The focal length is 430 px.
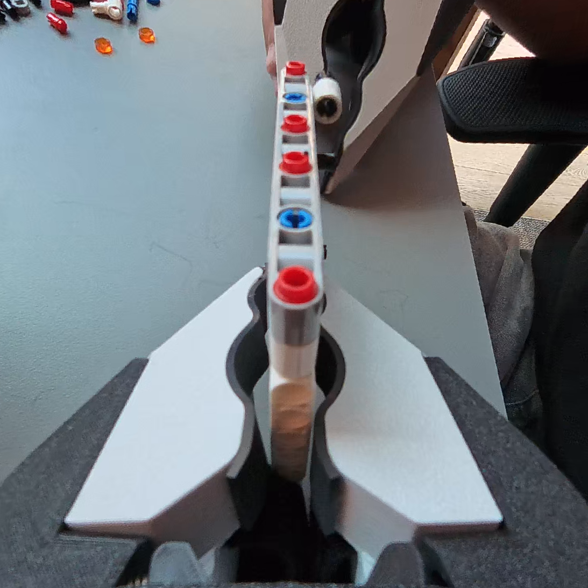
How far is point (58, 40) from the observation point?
0.232 metres

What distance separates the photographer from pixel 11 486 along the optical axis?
67 mm

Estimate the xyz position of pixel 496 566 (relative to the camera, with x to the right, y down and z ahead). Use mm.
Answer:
(28, 37, 57)

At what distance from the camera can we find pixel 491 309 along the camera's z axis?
1.236 ft

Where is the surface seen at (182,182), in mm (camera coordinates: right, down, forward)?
(-52, -50, 205)

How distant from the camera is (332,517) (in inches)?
2.95

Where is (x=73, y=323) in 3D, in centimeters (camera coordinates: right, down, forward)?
(-8.3, 1.2, 16.2)

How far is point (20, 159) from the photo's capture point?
192 millimetres

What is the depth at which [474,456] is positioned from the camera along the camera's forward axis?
0.073 metres

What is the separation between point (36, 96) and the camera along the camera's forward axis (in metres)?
0.211

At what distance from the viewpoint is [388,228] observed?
8.59 inches

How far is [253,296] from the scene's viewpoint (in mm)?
106
